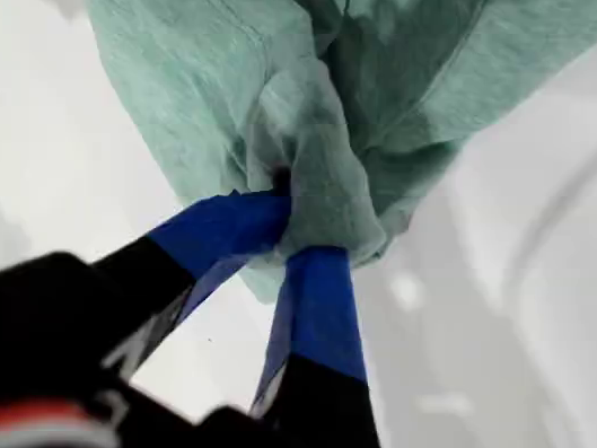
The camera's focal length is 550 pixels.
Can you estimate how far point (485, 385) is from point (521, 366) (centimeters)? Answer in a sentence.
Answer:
The vector from point (521, 366) to point (485, 385) has a length of 1.7 cm.
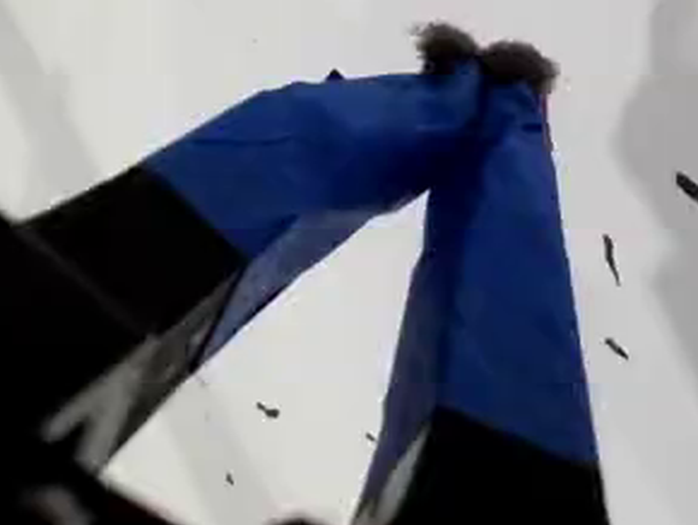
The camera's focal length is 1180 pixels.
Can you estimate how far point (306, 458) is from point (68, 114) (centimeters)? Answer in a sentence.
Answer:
The vector from point (68, 114) to point (306, 458) has a length of 16.5 cm.
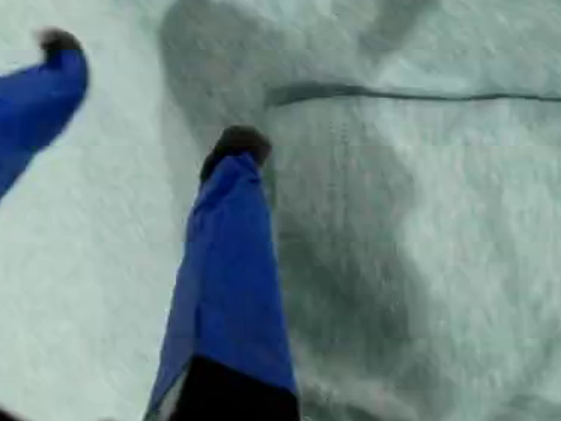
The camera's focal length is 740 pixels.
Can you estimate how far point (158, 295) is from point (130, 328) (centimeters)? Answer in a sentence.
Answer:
The vector from point (130, 328) to point (158, 295) has a length of 1.7 cm.
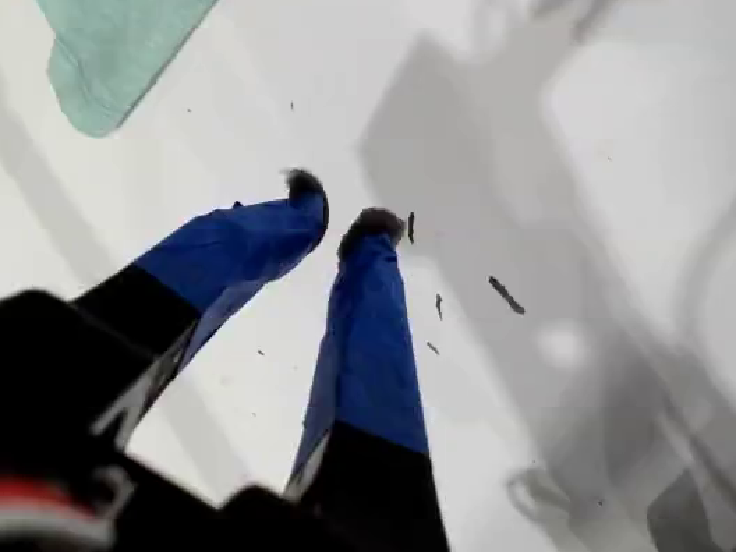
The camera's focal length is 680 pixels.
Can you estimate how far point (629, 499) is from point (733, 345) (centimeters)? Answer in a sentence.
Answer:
The vector from point (733, 345) to point (629, 499) has a length of 6.5 cm.
